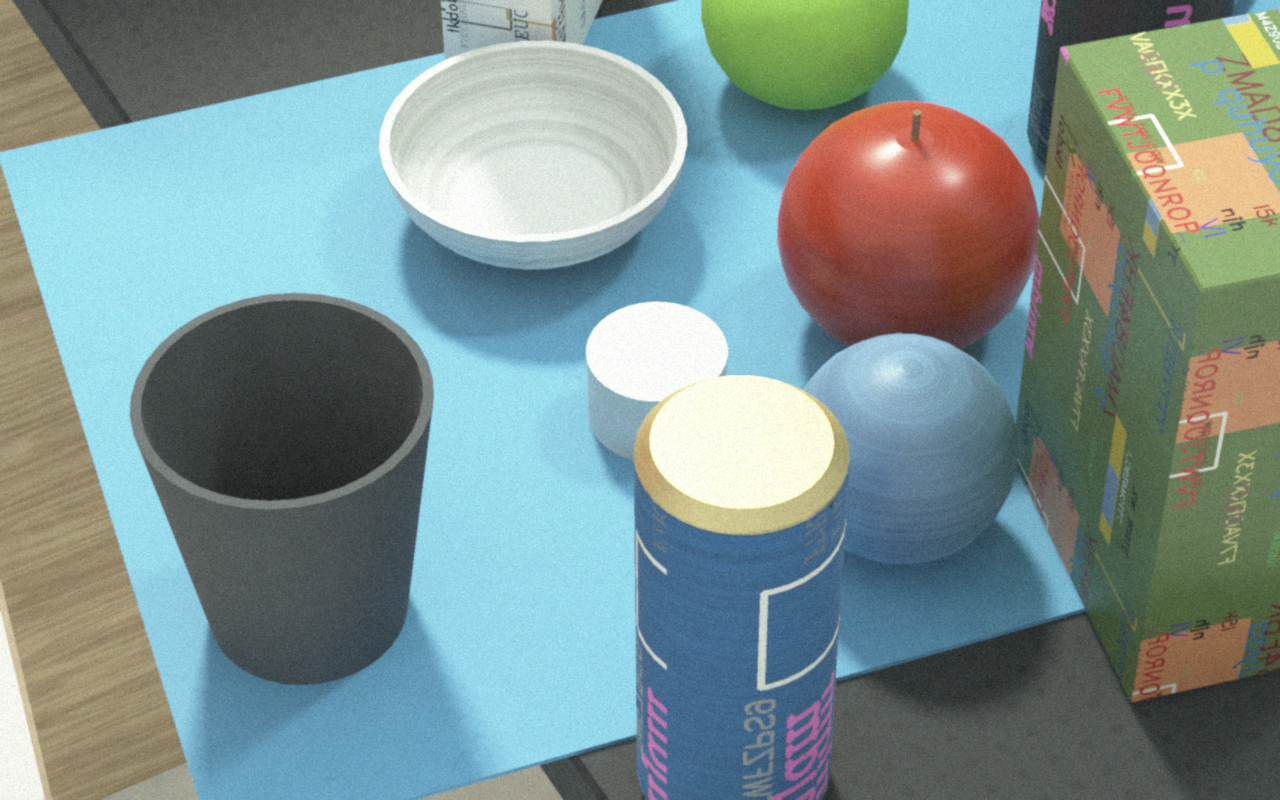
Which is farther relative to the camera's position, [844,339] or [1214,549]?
[844,339]

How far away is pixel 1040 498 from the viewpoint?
2.973ft

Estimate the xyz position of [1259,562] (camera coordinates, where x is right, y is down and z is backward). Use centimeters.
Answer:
(16.8, 4.4, -83.0)

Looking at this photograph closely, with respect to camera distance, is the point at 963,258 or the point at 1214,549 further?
the point at 963,258

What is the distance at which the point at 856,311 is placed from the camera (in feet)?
3.016

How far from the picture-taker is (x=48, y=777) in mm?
1753

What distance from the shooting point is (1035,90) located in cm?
100.4

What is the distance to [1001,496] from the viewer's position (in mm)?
870

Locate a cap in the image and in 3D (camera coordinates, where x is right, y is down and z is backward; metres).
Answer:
(646,365), at (0.002, -0.010, -0.918)

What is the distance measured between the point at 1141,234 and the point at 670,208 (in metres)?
0.257

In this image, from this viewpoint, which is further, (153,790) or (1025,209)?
(153,790)

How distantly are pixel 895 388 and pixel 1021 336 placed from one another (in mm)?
120

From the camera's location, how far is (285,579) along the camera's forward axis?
0.823 meters

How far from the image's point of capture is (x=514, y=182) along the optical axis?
101.1 cm

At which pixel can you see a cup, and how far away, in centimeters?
[289,437], 88.0 centimeters

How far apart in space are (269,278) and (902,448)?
24.1 cm

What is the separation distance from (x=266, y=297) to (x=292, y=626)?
0.092 meters

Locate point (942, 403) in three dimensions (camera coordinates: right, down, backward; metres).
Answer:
(0.085, 0.001, -0.855)

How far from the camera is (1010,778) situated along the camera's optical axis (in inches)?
33.25
